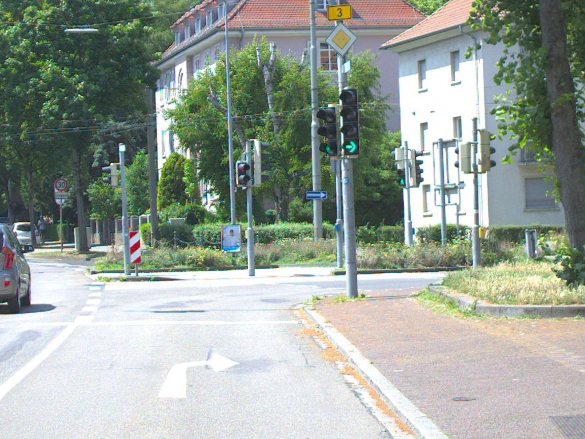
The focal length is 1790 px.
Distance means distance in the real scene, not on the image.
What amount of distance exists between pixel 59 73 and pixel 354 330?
180ft

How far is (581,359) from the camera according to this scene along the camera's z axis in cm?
1684

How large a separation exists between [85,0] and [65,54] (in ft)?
9.24

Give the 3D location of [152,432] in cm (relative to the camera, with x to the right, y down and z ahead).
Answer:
(-101, 152, 1285)

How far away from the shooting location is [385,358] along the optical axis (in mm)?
18303

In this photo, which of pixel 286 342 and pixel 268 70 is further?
pixel 268 70

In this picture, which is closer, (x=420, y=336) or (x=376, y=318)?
(x=420, y=336)

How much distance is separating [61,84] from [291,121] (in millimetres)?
10210

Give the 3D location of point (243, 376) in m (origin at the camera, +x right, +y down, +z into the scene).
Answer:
(-0.48, 1.52, 17.37)

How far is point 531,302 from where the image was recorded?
2284 centimetres

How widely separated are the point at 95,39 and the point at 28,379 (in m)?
61.4

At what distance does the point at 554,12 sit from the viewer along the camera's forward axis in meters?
24.1

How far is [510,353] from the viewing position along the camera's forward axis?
17.9m

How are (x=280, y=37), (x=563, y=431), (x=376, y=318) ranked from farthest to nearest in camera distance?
1. (x=280, y=37)
2. (x=376, y=318)
3. (x=563, y=431)

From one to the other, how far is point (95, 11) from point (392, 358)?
59.5 meters

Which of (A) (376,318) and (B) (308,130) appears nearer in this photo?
(A) (376,318)

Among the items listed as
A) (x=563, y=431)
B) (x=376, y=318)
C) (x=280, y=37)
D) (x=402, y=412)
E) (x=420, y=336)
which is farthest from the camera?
(x=280, y=37)

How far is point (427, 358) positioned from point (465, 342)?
1682 millimetres

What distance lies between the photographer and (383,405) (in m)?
14.9

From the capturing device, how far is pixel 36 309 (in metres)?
28.8

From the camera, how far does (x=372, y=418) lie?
13791mm

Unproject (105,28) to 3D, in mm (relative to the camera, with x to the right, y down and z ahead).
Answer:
(-8070, -8187, 77428)

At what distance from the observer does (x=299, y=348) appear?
20.8m
